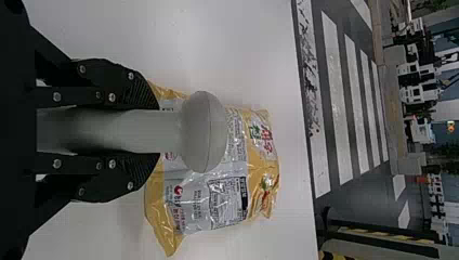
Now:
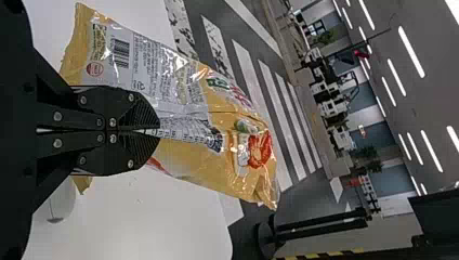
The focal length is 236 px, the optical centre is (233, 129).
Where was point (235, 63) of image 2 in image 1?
[320, 40]
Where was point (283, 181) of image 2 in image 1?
[344, 172]
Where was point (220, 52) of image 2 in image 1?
[306, 28]
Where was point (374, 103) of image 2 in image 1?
out of view
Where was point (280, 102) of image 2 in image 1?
[359, 85]
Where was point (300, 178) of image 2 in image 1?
[362, 171]
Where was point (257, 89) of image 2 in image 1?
[337, 71]
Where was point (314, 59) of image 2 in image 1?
[412, 32]
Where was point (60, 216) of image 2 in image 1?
out of view
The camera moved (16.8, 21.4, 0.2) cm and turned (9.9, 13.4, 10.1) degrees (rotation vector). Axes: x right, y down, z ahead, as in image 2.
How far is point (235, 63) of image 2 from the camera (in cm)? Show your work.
Same point in image 1: (320, 40)
Lens distortion: small
With the camera's turn undone = (320, 40) rotated by (-9.9, -13.4, -10.1) degrees = (247, 79)
Parallax in y = 79 − 63 = 16 px
Pixels from centre = 79 − 129 = -50 px
Depth = (focal length × move down − pixels from centre × move ahead) / parallax = (236 × 21.4 − (-50) × 0.2) / 16 = (5050.4 − (-10)) / 16 = 5060.4 / 16 = 316.3 cm
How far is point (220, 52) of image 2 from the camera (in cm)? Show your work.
Same point in image 1: (306, 28)
Lens distortion: small
With the camera's turn undone = (306, 28) rotated by (-9.9, -13.4, -10.1) degrees = (233, 70)
Parallax in y = 70 − 52 = 18 px
Pixels from centre = 70 − 129 = -59 px
Depth = (focal length × move down − pixels from centre × move ahead) / parallax = (236 × 21.4 − (-59) × 0.2) / 18 = (5050.4 − (-11.8)) / 18 = 5062.2 / 18 = 281.2 cm
